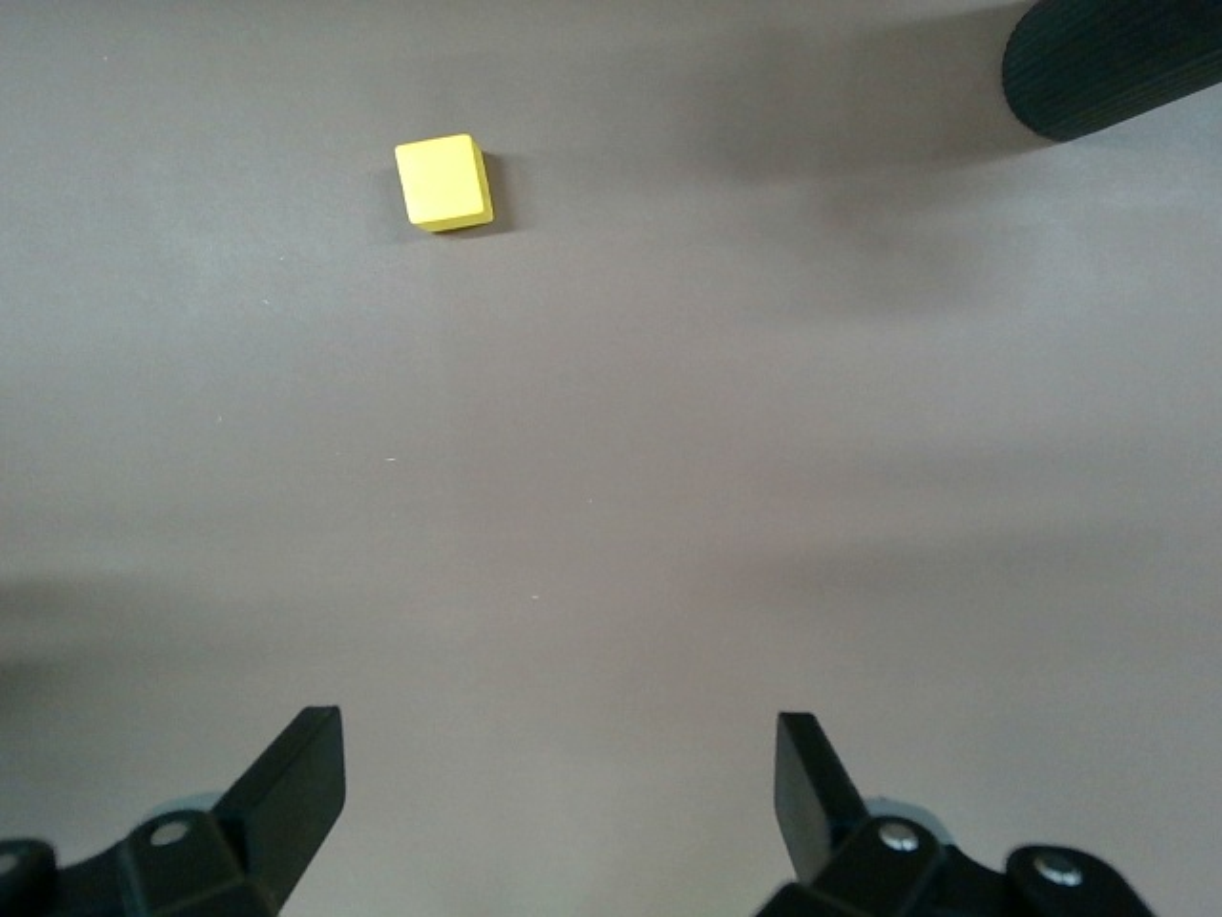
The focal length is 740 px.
- Not the length, the width: how wide is the block? Give it in cm.
- 5.5 centimeters
